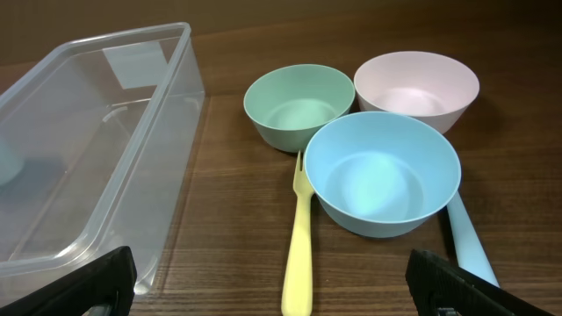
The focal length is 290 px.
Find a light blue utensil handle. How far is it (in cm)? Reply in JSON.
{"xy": [470, 246], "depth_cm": 20.9}
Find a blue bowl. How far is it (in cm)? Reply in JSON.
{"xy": [382, 179], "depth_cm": 26.9}
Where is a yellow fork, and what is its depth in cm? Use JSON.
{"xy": [300, 237], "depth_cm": 23.1}
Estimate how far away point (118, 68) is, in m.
0.388
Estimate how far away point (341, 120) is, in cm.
26.7
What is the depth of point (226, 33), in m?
0.556
